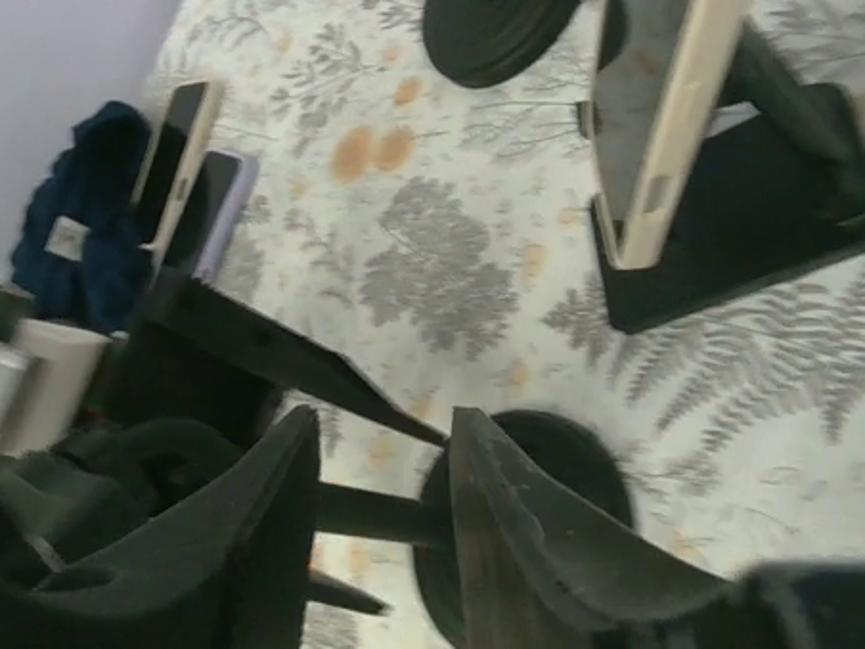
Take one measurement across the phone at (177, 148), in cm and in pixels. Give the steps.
True span: about 14.0 cm
Edges: (142, 235), (205, 81)
Apparent span = sqrt((205 - 142)^2 + (235 - 81)^2) = 166 px
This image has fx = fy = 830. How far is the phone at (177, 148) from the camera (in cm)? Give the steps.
Depth = focal length * true span / apparent span = 830 * 14.0 / 166 = 70.0 cm
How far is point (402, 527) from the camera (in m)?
0.309
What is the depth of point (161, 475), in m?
0.240
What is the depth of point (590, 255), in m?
0.383
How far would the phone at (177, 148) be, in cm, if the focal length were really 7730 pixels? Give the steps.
Depth = focal length * true span / apparent span = 7730 * 14.0 / 166 = 651.9 cm
